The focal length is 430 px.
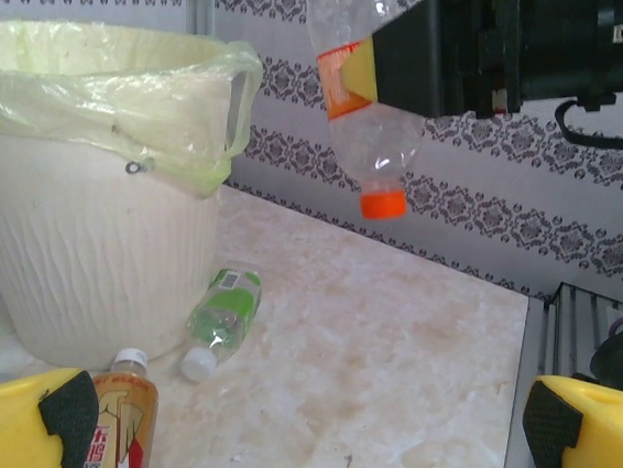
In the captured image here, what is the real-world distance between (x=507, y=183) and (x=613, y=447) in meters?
0.662

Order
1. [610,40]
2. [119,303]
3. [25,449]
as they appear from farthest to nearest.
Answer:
[119,303] > [610,40] > [25,449]

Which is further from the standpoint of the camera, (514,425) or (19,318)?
(514,425)

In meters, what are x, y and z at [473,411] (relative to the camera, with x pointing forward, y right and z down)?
(0.455, 0.171, 0.187)

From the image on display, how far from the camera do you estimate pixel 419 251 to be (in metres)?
0.792

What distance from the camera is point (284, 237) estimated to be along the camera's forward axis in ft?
2.340

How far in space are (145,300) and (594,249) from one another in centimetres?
63.0

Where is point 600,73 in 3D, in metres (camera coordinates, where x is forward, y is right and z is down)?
(0.207, 0.138, -0.077)

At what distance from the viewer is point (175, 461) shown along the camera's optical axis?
1.214 ft

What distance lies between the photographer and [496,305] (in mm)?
621

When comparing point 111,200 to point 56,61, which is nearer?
point 111,200

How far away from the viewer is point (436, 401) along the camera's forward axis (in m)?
0.461

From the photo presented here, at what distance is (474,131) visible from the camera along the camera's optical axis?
663 millimetres

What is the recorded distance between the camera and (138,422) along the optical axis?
337 millimetres

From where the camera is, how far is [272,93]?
80.7 cm

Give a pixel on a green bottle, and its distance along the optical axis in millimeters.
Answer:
(227, 311), 462 millimeters

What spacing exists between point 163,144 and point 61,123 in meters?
0.071

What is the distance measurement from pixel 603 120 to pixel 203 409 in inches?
24.09
